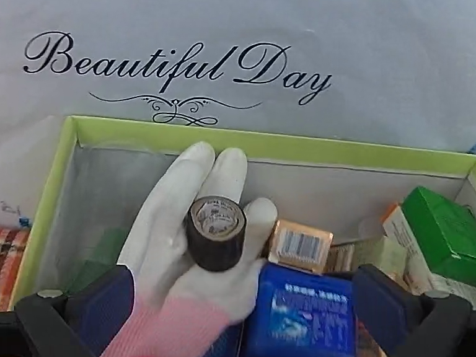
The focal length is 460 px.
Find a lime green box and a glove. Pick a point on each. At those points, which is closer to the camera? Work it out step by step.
Lime green box: at (339, 186), depth ≈ 29.6 cm
Glove: at (185, 304), depth ≈ 19.0 cm
Depths: 19.0 < 29.6
Closer to the camera: glove
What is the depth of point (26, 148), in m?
0.263
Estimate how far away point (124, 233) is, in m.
0.283
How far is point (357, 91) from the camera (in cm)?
26.4
